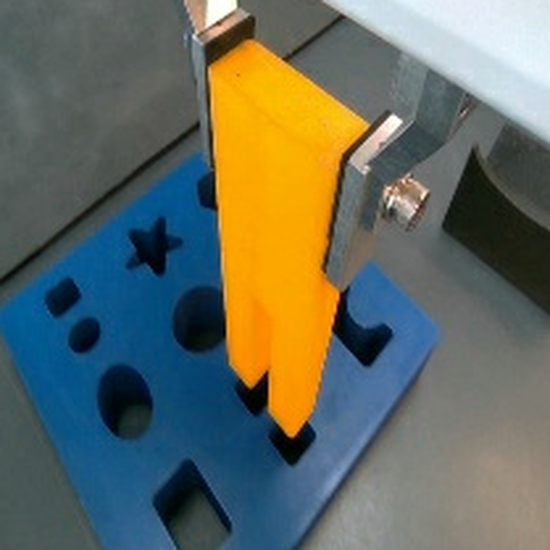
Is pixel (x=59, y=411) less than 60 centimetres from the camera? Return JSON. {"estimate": true}
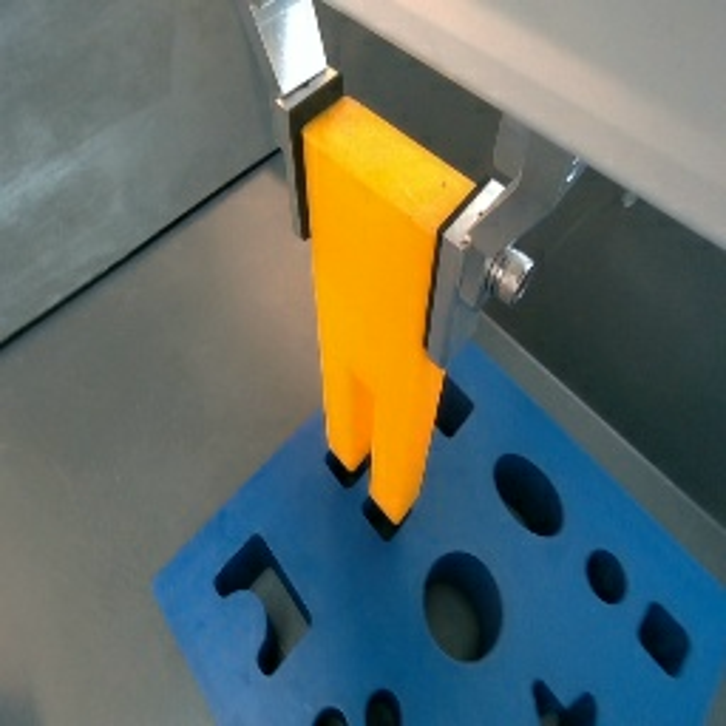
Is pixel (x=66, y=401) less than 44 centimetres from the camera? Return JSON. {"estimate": true}
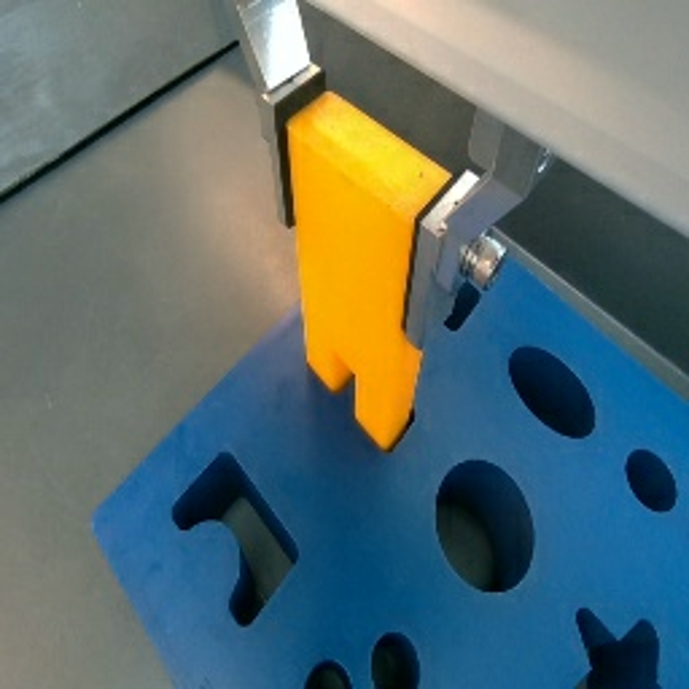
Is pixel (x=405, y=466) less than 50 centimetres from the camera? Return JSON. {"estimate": true}
